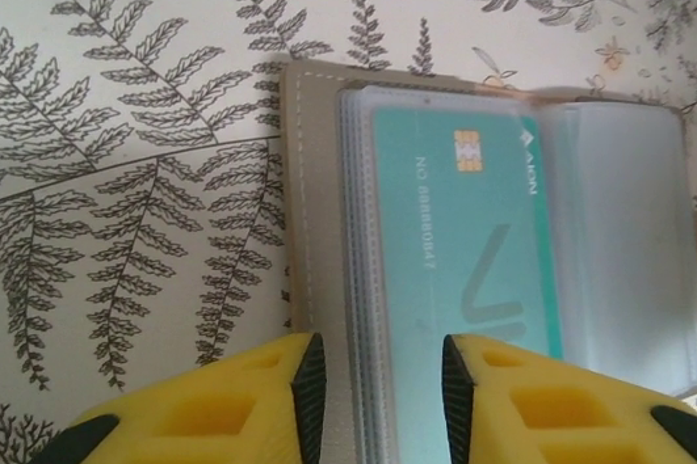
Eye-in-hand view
How far is the teal-green credit card at (475, 235) beyond where the jaws currently end, along the gripper axis in centimeters? Number only.
Answer: 4.1
Operator check: the teal-green credit card at (475, 235) left or right of TCP?
Answer: right
